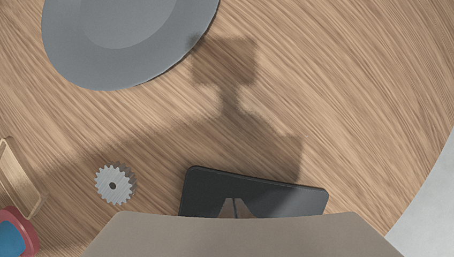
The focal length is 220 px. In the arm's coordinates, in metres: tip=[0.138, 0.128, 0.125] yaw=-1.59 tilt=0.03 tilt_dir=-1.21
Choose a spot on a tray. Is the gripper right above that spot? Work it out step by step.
Tray: at (19, 181)
Where the gripper would land: (227, 167)
Offset right in the picture ≈ -0.287 m
Offset up in the picture ≈ -0.043 m
Picture right, in the arm's axes = (cos(yaw), sin(yaw)) = (cos(-1.59), sin(-1.59)) = (-0.019, -1.000)
Picture up, in the arm's axes = (-sin(yaw), cos(yaw)) = (1.000, -0.019)
Move = offset right * picture right + offset up * picture up = -0.287 * (-0.019, -1.000) + (-0.043) * (1.000, -0.019) = (-0.038, 0.288) m
New position = tip + move = (0.138, 0.128) + (-0.038, 0.288) = (0.100, 0.416) m
Length of the move = sqrt((-0.038)^2 + 0.288^2) = 0.290 m
Lined up (within 0.02 m)? 0.290 >= 0.02, so no
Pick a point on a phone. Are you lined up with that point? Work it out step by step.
Phone: at (253, 191)
Where the gripper would land: (227, 167)
Offset right in the picture ≈ 0.026 m
Offset up in the picture ≈ -0.023 m
Picture right, in the arm's axes = (cos(yaw), sin(yaw)) = (cos(-1.59), sin(-1.59)) = (-0.019, -1.000)
Picture up, in the arm's axes = (-sin(yaw), cos(yaw)) = (1.000, -0.019)
Move = offset right * picture right + offset up * picture up = 0.026 * (-0.019, -1.000) + (-0.023) * (1.000, -0.019) = (-0.023, -0.026) m
New position = tip + move = (0.138, 0.128) + (-0.023, -0.026) = (0.115, 0.102) m
Length of the move = sqrt((-0.023)^2 + (-0.026)^2) = 0.035 m
Lined up (within 0.02 m)? 0.035 >= 0.02, so no
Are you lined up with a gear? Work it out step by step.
Gear: at (120, 180)
Where the gripper would land: (227, 167)
Offset right in the picture ≈ -0.106 m
Offset up in the picture ≈ -0.013 m
Picture right, in the arm's axes = (cos(yaw), sin(yaw)) = (cos(-1.59), sin(-1.59)) = (-0.019, -1.000)
Picture up, in the arm's axes = (-sin(yaw), cos(yaw)) = (1.000, -0.019)
Move = offset right * picture right + offset up * picture up = -0.106 * (-0.019, -1.000) + (-0.013) * (1.000, -0.019) = (-0.011, 0.106) m
New position = tip + move = (0.138, 0.128) + (-0.011, 0.106) = (0.127, 0.234) m
Length of the move = sqrt((-0.011)^2 + 0.106^2) = 0.107 m
Lined up (within 0.02 m)? 0.107 >= 0.02, so no
